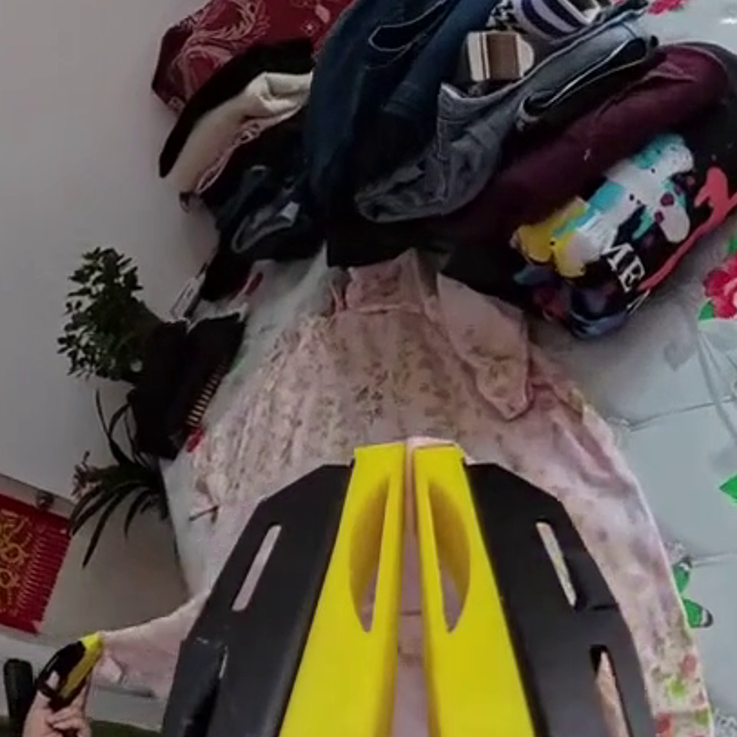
does the dress @ column 420, row 371 sit further than 1.3 feet away from the lens Answer: Yes.
Is the spot at column 258, row 186 nearer the camera than the spot at column 88, row 380, or is it the reverse? Answer: The spot at column 258, row 186.
Is the spot at column 89, row 220 nearer than 3 feet to the camera or not? Answer: No.
I want the one farther from the camera, the spot at column 46, row 338 or the spot at column 710, row 146. Answer: The spot at column 46, row 338.
Distance between the spot at column 46, row 338 and the dress @ column 420, row 371 please
Answer in feet. No need to be exact. Answer: 6 feet.
Please report the distance between the lens and the spot at column 162, row 340. Answer in feet. No need to be exact. Answer: 5 feet.
does the camera sit more than 3.7 feet from the spot at column 89, row 423 Answer: Yes.
For the log: distance between the spot at column 89, row 423 and the spot at column 162, row 340, in feet? No need to be exact. Answer: 3 feet.
